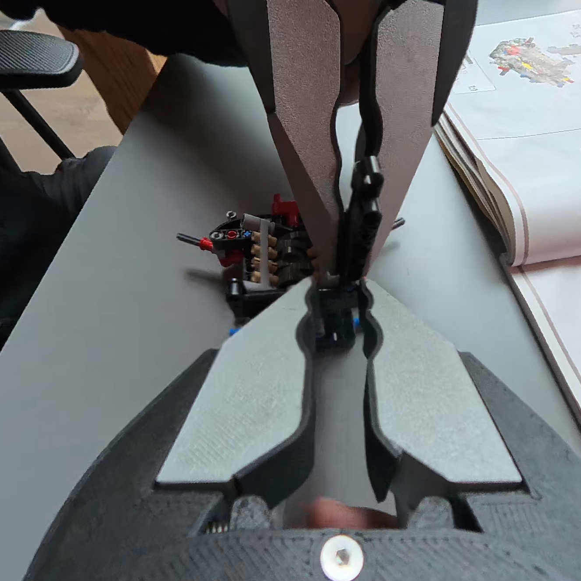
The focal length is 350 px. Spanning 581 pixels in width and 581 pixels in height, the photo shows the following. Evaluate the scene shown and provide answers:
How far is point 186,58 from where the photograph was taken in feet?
1.19

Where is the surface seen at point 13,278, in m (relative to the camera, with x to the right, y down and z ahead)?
(-0.193, -0.006, 0.284)

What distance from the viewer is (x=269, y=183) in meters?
0.26

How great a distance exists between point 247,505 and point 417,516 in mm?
28

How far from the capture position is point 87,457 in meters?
0.17

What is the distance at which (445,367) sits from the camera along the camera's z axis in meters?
0.08

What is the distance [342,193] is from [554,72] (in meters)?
0.21

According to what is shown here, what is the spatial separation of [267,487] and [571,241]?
0.644 feet

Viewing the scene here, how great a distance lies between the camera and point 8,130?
1630 millimetres

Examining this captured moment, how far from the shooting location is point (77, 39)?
907 mm

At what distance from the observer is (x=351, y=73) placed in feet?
0.57

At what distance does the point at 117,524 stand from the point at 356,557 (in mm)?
39

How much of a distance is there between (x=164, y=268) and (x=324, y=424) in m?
0.14

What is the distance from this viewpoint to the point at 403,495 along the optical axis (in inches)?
2.62

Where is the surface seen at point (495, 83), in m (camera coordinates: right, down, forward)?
(0.162, -0.162, 0.271)

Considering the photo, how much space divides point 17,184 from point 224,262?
0.22 metres

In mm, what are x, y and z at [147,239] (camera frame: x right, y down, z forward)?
(-88, -31, 244)

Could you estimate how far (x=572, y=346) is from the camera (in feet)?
0.51
